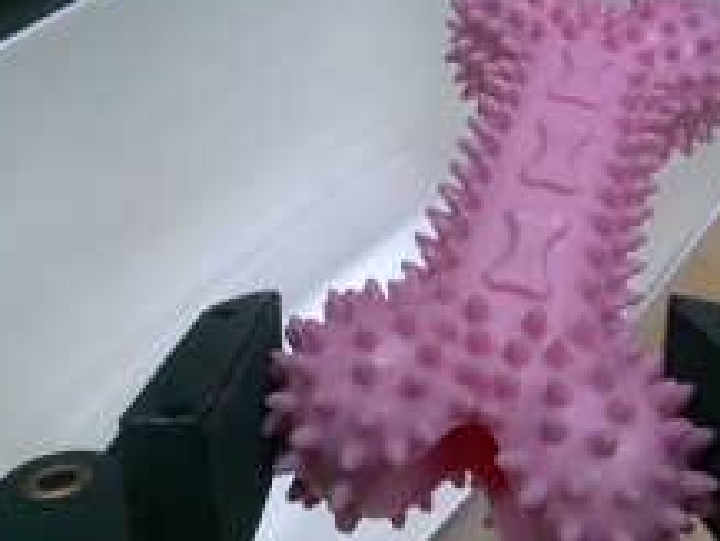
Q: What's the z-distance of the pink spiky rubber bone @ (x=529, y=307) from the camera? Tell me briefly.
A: About 0.085 metres from the camera.
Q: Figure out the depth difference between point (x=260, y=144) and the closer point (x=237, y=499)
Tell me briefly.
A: Around 0.232 metres, I think.
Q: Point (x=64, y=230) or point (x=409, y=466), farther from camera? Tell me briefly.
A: Point (x=64, y=230), I'd say.
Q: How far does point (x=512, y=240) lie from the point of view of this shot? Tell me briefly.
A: About 0.090 metres.
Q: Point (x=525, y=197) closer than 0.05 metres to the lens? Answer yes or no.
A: no
